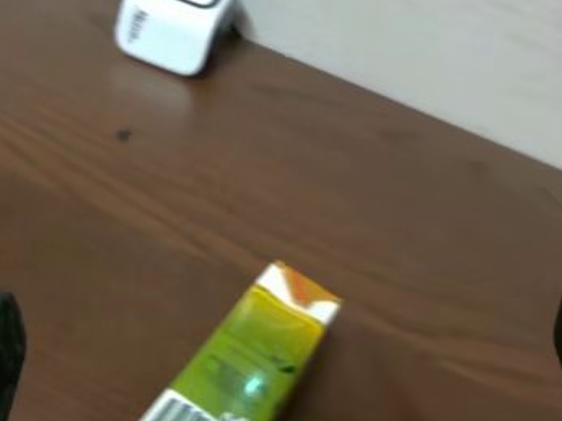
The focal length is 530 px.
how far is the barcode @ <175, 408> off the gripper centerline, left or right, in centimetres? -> Left 3.8 centimetres.
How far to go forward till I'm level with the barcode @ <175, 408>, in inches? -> 2.3 inches.
